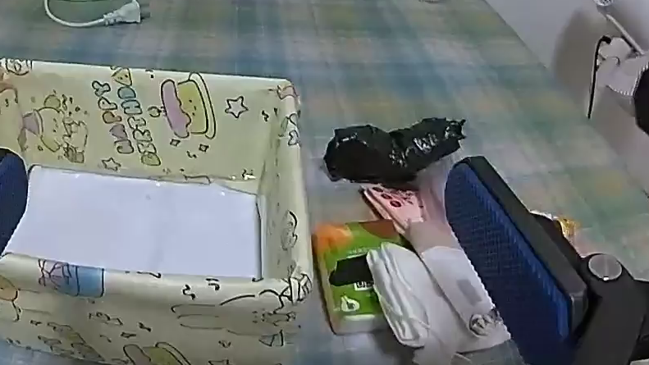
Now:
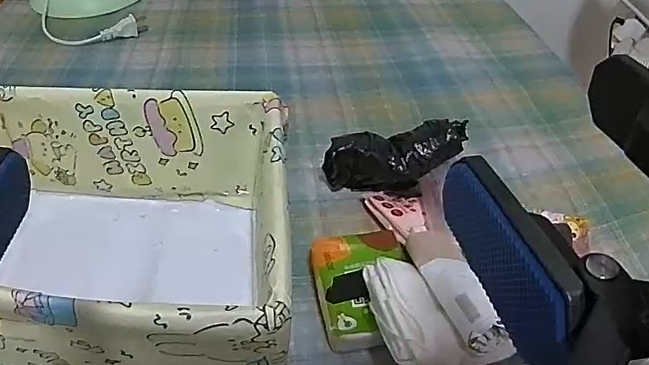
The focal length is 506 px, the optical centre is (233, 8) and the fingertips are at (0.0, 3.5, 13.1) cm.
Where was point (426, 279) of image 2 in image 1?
[427, 265]
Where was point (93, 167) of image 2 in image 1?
[104, 145]
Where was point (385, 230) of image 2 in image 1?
[383, 220]
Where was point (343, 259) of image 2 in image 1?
[346, 244]
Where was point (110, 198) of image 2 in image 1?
[116, 177]
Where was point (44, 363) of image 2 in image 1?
[56, 337]
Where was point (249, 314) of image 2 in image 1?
[274, 286]
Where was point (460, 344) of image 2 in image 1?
[460, 327]
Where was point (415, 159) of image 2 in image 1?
[414, 154]
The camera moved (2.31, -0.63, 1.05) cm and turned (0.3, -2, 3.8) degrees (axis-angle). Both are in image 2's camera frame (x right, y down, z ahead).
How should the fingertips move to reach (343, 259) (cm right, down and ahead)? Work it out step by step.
Match in image 1: (346, 244)
Lens distortion: large, but it has little effect on this depth
Without the rotation = (346, 244) rotated by (-0.3, 2, -3.8) degrees = (381, 241)
Disparity in x = 381 - 343 = 38 px
Pixels from centre = 381 - 233 = 148 px
Depth = (focal length * move right - pixels from centre * move ahead) / disparity = (506 * 2.31 - 148 * 1.05) / 38 = (1168.86 - 155.4) / 38 = 1013.46 / 38 = 26.7 cm
Right of the camera ~ 6.5 cm
Down from the camera ~ 14.7 cm
Offset = (right, down, depth) - fingertips = (6.5, 14.7, 26.7) - (0.0, 3.5, 13.1) = (6.5, 11.2, 13.6) cm
Between the fingers? no
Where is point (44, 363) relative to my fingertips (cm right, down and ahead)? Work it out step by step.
Match in image 1: (56, 337)
Lens distortion: too large to triangulate
Depth ~ 19.0 cm
Right of the camera ~ -9.3 cm
Down from the camera ~ 17.4 cm
Offset = (right, down, depth) - fingertips = (-9.3, 17.4, 19.0) - (0.0, 3.5, 13.1) = (-9.3, 13.9, 5.9) cm
Between the fingers? no
